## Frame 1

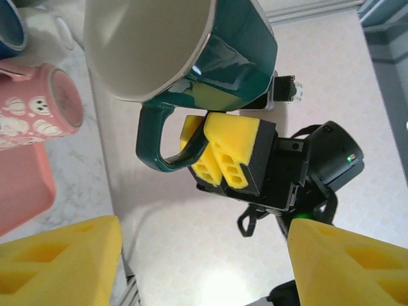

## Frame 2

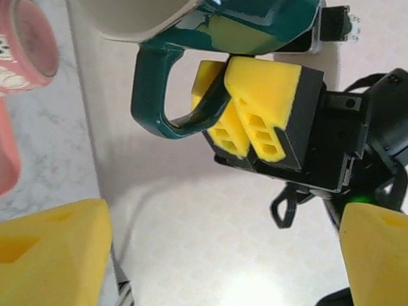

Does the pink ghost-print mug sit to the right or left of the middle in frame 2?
left
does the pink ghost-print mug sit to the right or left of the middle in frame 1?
left
